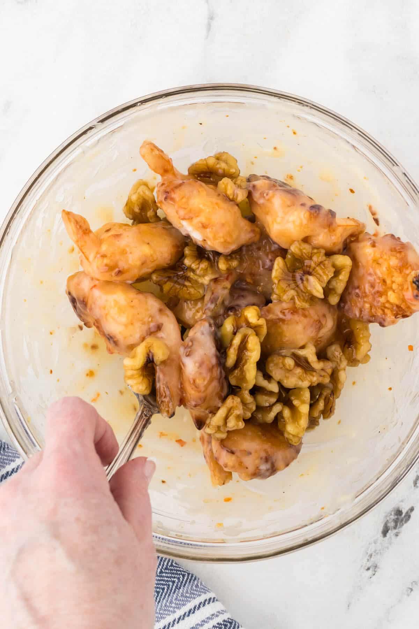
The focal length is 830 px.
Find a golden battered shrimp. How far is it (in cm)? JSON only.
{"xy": [131, 326], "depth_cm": 37.0}
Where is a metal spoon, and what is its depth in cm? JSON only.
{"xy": [134, 431], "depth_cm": 40.1}
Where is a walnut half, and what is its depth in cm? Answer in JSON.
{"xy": [309, 275], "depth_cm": 36.9}
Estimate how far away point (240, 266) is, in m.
0.396
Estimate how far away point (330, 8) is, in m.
0.457
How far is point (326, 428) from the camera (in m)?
0.425
